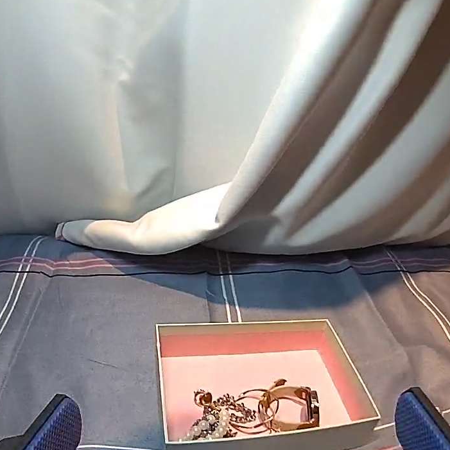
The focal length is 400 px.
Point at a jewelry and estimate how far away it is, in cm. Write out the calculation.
Position in the image: (226, 418)
Opposite edges: (202, 415), (317, 400)
Span in pixels = √((317 - 202)² + (415 - 400)²) = 116 px
True span ≈ 11.1 cm
Distance = focal length × true span / span in pixels = 400 × 11.1 / 116 = 38.3 cm
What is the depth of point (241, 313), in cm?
51.5
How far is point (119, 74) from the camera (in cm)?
44.3
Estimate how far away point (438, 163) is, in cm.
50.3
